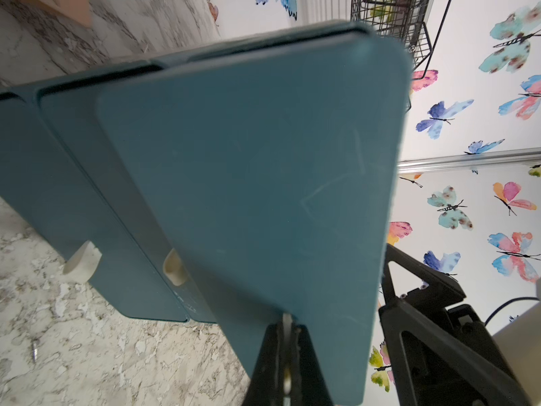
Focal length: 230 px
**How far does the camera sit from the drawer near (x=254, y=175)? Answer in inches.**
Approximately 2.5 in.

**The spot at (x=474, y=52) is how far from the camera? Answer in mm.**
Estimated at 470 mm.

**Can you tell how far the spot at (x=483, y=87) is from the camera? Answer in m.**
The camera is 0.537 m from the spot at (x=483, y=87).

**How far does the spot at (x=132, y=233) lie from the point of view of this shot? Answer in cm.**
Close to 15.1 cm.

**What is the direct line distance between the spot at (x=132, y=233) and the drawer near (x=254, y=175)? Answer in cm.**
My estimate is 12.5 cm.

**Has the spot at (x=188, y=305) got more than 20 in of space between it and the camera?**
no

